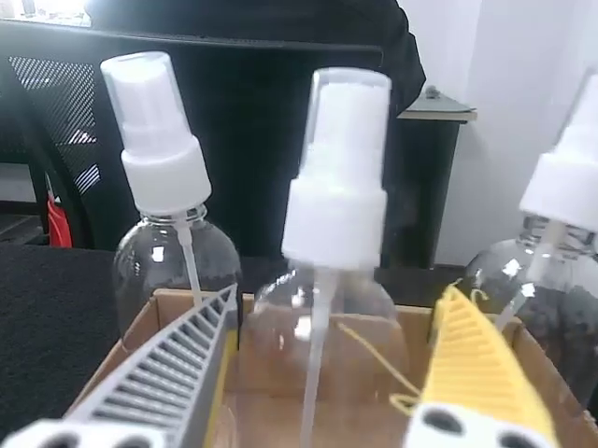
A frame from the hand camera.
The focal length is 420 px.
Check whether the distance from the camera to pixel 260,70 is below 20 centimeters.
nope

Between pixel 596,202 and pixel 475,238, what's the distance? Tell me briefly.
That's roughly 156.3 centimeters.

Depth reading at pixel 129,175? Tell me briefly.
Approximately 12.3 centimeters.

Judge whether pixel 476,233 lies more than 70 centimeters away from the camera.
yep

